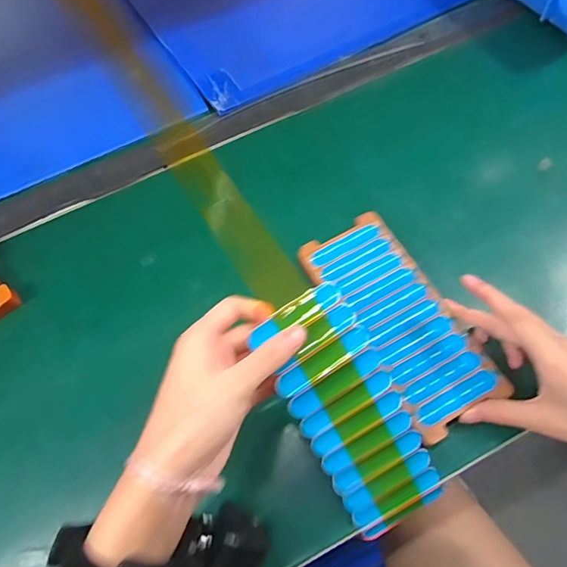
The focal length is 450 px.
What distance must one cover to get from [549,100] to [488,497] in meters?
0.92

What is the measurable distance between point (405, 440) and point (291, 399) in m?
0.08

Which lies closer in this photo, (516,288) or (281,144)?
(516,288)

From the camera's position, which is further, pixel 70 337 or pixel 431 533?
pixel 431 533

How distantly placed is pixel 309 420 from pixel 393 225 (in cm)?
21.2

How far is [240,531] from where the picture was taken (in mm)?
240

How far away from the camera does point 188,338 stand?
0.809 feet

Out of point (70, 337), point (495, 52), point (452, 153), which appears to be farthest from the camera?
point (495, 52)

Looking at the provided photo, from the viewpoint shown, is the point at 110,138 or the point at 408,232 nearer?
the point at 408,232

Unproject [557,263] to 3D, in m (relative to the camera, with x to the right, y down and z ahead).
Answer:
(0.237, -0.018, 0.388)

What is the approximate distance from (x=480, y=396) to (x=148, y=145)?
376mm

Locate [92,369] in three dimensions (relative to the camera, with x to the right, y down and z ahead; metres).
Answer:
(-0.154, 0.069, 0.360)

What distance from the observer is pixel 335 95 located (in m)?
0.46

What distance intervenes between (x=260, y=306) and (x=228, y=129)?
0.25 metres

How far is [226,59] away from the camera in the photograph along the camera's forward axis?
0.50 metres

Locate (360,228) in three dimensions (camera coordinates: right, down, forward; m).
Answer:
(0.064, -0.045, 0.372)

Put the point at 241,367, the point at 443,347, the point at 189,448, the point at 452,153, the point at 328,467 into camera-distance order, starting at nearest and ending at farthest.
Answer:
1. the point at 189,448
2. the point at 241,367
3. the point at 328,467
4. the point at 443,347
5. the point at 452,153

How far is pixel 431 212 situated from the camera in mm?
407

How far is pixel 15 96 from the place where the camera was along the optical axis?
1.681 ft

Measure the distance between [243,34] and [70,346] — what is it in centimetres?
40.0

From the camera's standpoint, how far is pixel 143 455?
0.21 meters

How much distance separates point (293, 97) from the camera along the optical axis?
0.46 meters

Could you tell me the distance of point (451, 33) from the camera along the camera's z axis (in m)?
0.49
